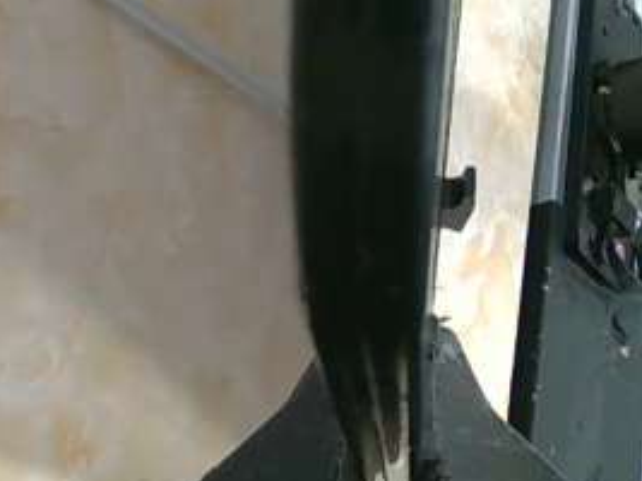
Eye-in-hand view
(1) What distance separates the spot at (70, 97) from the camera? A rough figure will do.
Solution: Approximately 10 in
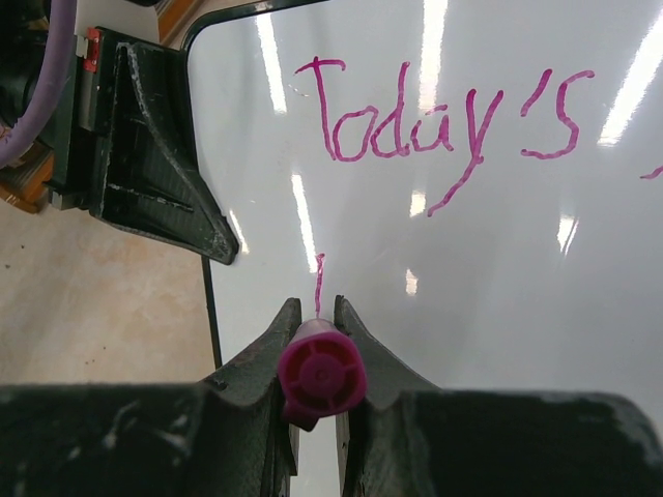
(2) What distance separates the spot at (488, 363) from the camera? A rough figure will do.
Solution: Approximately 7 in
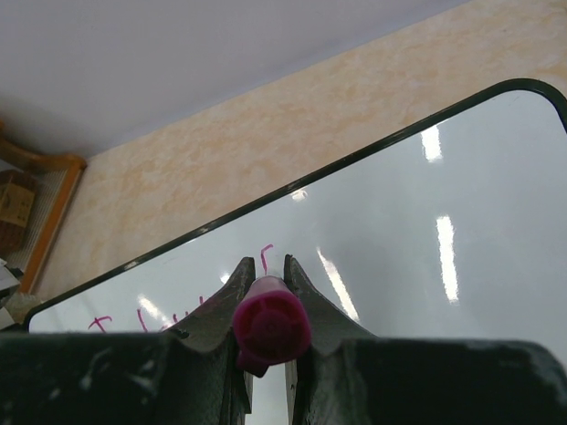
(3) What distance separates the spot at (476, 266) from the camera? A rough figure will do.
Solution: Approximately 8 in
